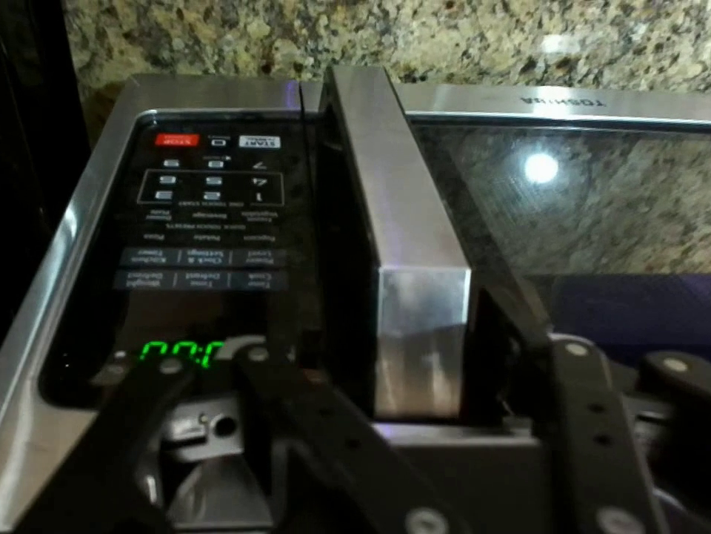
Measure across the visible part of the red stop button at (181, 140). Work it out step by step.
Actual size ≈ 2.0 cm
Opposite edges: (155, 140), (199, 140)
Size in the image = 199 − 155 = 44 px
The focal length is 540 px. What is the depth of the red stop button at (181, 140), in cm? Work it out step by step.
Distance from the camera = focal length × actual size / size in the image = 540 × 2.0 / 44 = 24.5 cm
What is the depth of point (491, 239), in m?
0.214
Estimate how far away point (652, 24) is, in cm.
33.0
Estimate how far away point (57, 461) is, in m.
0.131
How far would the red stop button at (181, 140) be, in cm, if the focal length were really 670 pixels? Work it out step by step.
Distance from the camera = focal length × actual size / size in the image = 670 × 2.0 / 44 = 30.5 cm
